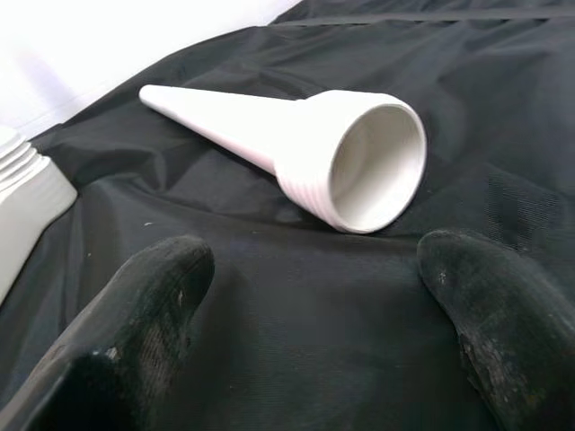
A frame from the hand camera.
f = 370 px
Input: quick check: the spot at (293, 39) or the spot at (73, 44) closer to cam?
A: the spot at (293, 39)
B: the spot at (73, 44)
Output: A
Input: How far away does the spot at (335, 273) sit from the point where this was shot?
A: 114 millimetres
B: 239 millimetres
C: 503 millimetres
Output: A
Input: The spot at (527, 114) — depth?
A: 138 millimetres
B: 88 millimetres
C: 217 millimetres
Output: A
